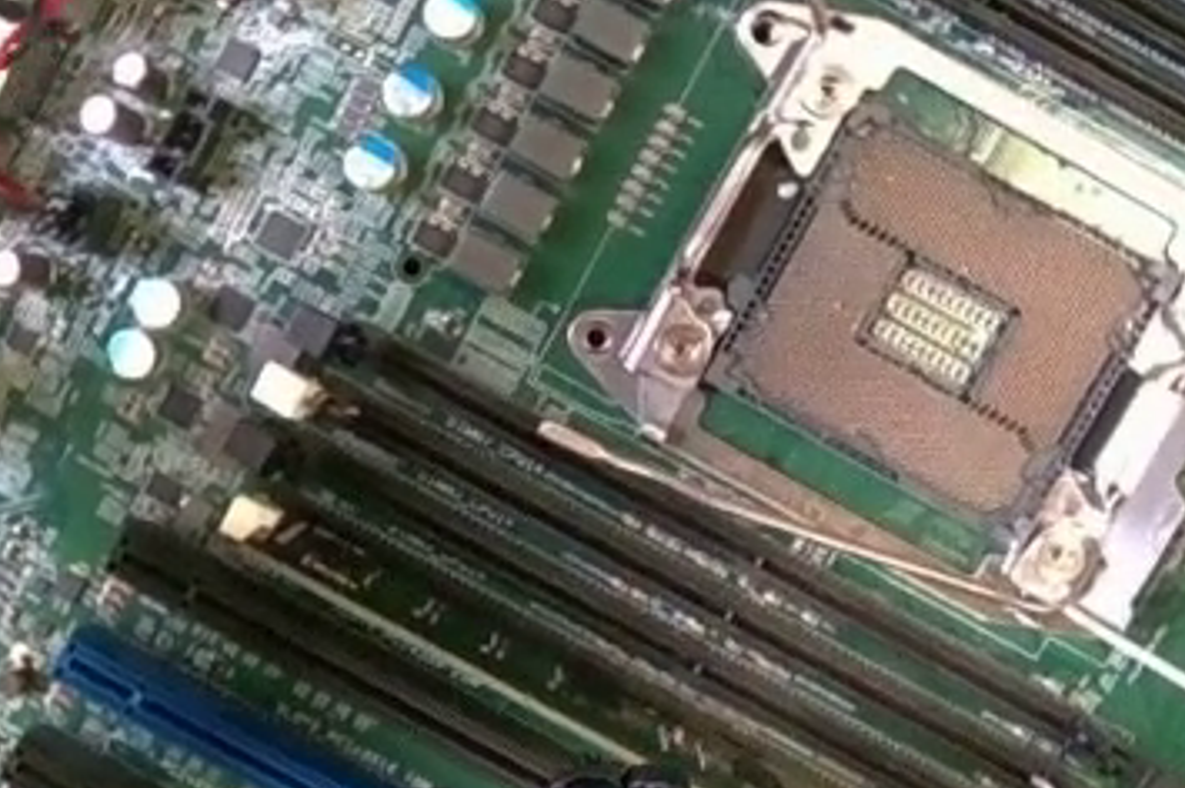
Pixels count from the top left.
the empty processor socket width	5.8 cm.
